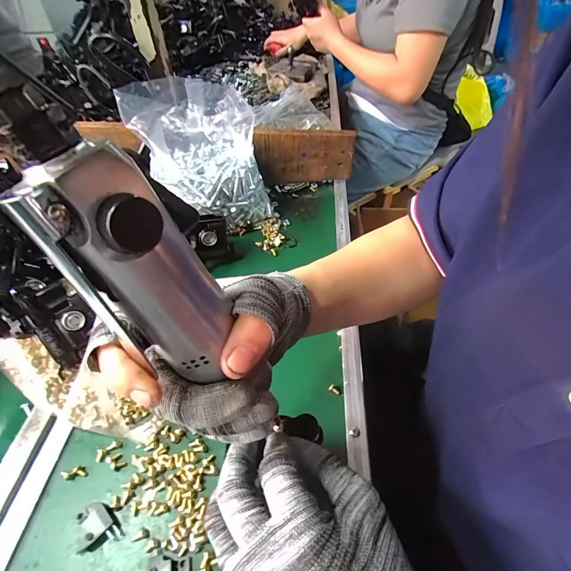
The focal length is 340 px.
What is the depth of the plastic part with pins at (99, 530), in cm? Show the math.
Opposite edges: (94, 502), (94, 550)
Actual size ≈ 3.6 cm
Size in pixels = 550 − 502 = 48 px
Depth = focal length × actual size ÷ size in pixels = 340 × 3.6 ÷ 48 = 25.5 cm
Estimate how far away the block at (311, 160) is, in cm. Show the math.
Opposite edges: (255, 156), (352, 159)
Actual size ≈ 14.8 cm
Size in pixels = √((352 − 255)² + (159 − 156)²) = 97 px
Depth = focal length × actual size ÷ size in pixels = 340 × 14.8 ÷ 97 = 51.9 cm
